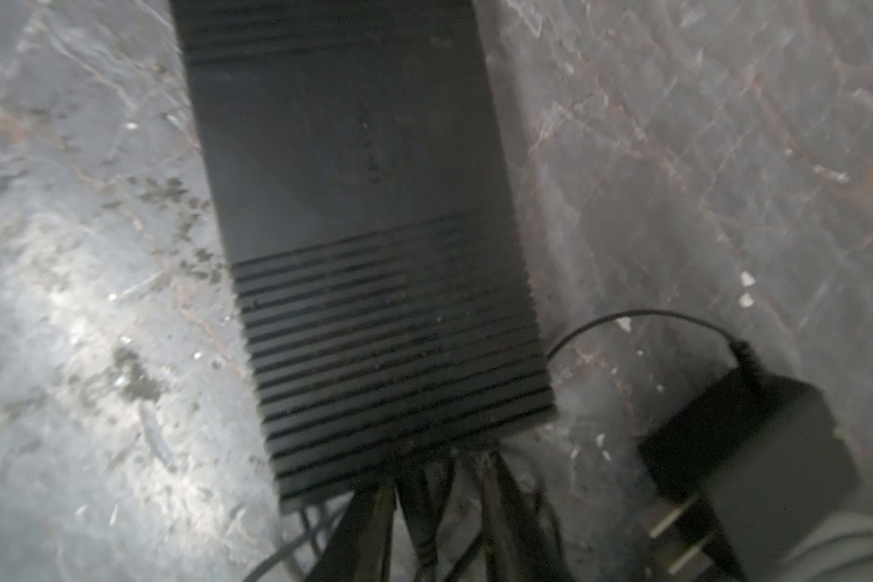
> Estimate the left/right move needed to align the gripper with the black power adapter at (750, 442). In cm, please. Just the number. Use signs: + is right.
9.1
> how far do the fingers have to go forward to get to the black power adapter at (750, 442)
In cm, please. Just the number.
0.7
